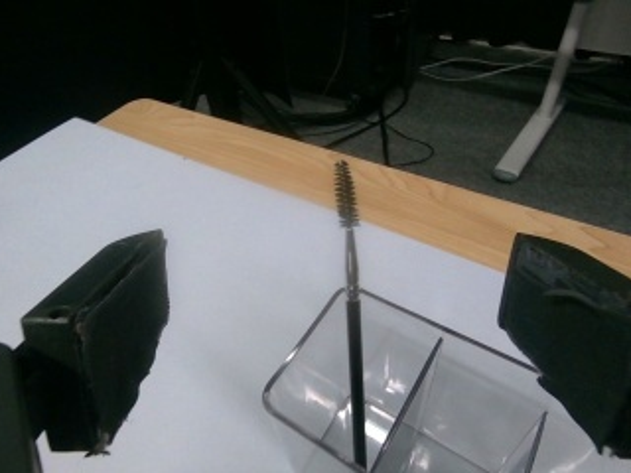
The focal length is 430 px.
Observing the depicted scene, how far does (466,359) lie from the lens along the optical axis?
0.164 metres

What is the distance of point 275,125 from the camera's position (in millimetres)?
1497

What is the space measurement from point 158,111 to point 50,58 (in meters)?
0.581

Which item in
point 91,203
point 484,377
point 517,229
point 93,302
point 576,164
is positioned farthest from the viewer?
point 576,164

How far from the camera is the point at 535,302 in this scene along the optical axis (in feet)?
0.276

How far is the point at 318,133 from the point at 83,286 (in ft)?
5.241

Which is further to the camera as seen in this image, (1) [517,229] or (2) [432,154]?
(2) [432,154]

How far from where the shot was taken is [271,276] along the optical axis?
318 millimetres

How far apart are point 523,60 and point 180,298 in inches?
78.71

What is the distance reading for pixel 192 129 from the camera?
51.0cm

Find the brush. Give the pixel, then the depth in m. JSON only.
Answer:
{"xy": [351, 326], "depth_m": 0.169}

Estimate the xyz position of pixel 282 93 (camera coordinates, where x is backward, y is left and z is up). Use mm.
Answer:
(-1677, 129, 561)

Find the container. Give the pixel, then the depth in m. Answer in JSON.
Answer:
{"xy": [436, 405], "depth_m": 0.189}

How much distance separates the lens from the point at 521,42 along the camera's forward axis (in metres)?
1.884

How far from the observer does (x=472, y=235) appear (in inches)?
13.96

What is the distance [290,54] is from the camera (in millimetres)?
1615

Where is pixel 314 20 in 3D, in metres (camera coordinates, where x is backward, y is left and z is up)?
(-1.488, 0.005, 0.752)

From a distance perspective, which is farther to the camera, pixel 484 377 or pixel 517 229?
pixel 517 229

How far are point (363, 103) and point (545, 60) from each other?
82.3 cm
